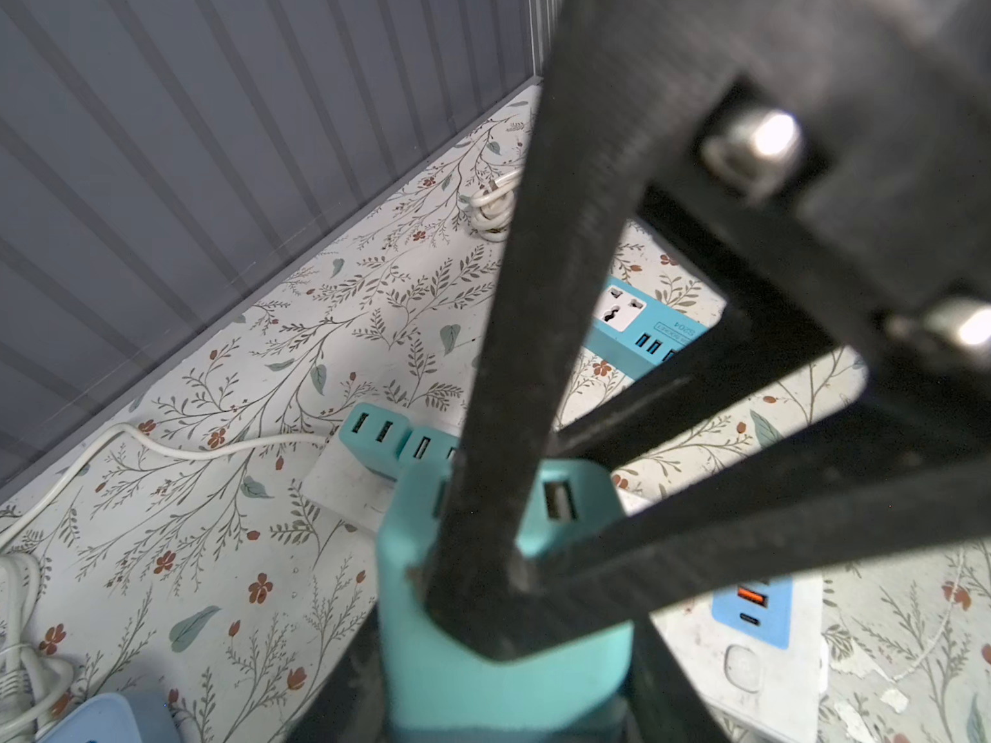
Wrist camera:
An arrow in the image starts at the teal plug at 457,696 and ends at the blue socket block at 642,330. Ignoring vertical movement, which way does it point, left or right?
right

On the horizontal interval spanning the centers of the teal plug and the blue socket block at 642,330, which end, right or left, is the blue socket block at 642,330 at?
right

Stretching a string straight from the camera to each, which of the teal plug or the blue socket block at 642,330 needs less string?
the teal plug

